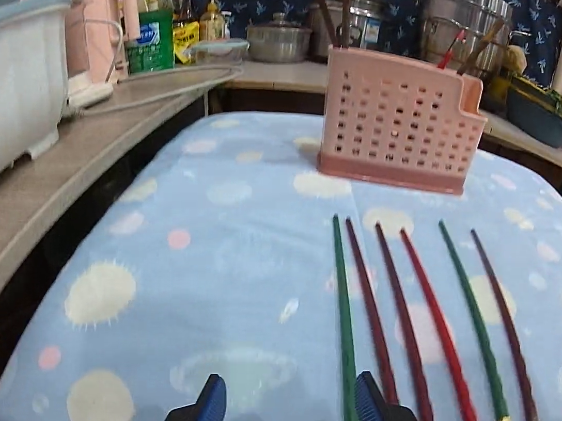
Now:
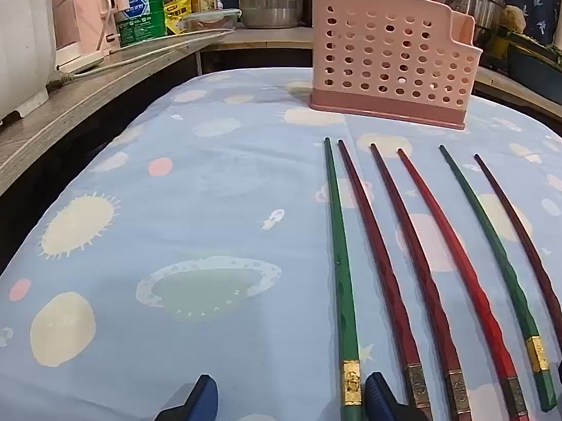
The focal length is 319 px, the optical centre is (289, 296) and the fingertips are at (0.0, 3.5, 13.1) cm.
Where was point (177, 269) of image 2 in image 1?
[207, 357]
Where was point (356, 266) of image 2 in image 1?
[360, 361]
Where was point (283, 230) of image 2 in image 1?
[298, 323]
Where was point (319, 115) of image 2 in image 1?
[327, 183]
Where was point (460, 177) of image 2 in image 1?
[455, 258]
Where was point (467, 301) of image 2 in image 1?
[451, 390]
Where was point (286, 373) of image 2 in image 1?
out of view
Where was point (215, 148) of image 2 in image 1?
[231, 223]
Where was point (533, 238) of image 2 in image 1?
[515, 320]
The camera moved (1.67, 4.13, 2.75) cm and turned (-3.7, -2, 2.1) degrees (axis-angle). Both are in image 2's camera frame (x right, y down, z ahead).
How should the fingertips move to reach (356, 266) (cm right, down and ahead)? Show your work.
In image 1: (360, 361)
Lens distortion: small
With the camera's turn undone = (360, 361) rotated by (3.7, 2, -2.1) degrees = (373, 337)
Parallax in y = 337 - 266 = 71 px
Pixels from centre = 337 - 296 = 41 px
Depth = (focal length * move down - pixels from centre * move ahead) / parallax = (319 * 4.13 - 41 * 2.75) / 71 = (1317.47 - 112.75) / 71 = 1204.72 / 71 = 17.0 cm
Right of the camera = (x - centre x) * depth / focal length = (356 - 289) * 17.0 / 319 = 3.6 cm
Down from the camera = (y - centre y) * depth / focal length = (266 - 296) * 17.0 / 319 = -1.6 cm
From the fingertips = (right, down, depth) - fingertips = (3.6, -1.6, 17.0) - (0.0, 3.5, 13.1) = (3.6, -5.1, 3.9) cm
Between the fingers? no
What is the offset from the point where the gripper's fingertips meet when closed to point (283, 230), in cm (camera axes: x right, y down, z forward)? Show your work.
In image 1: (298, 323)
Lens distortion: small
With the camera's turn undone = (298, 323) rotated by (3.7, 2, -2.1) degrees = (310, 302)
Parallax in y = 302 - 230 = 72 px
Pixels from centre = 302 - 296 = 6 px
Depth = (focal length * move down - pixels from centre * move ahead) / parallax = (319 * 4.13 - 6 * 2.75) / 72 = (1317.47 - 16.5) / 72 = 1300.97 / 72 = 18.1 cm
Right of the camera = (x - centre x) * depth / focal length = (283 - 289) * 18.1 / 319 = -0.3 cm
Down from the camera = (y - centre y) * depth / focal length = (230 - 296) * 18.1 / 319 = -3.7 cm
From the fingertips = (right, down, depth) - fingertips = (-0.3, -3.7, 18.1) - (0.0, 3.5, 13.1) = (-0.3, -7.2, 5.0) cm
Between the fingers? no
